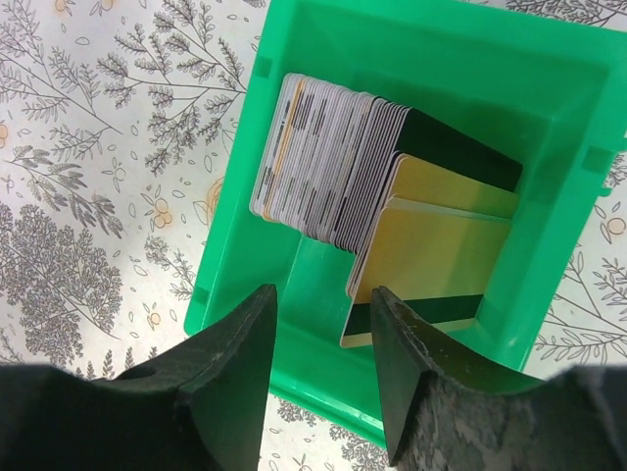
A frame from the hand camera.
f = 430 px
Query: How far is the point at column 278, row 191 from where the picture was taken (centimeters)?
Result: About 15.7 cm
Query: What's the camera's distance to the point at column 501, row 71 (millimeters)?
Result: About 141 mm
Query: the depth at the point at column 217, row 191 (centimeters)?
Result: About 25.0 cm
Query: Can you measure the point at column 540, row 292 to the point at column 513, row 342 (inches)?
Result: About 0.7 in
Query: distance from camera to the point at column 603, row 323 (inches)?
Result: About 7.5 in
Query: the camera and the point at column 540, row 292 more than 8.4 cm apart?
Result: Yes
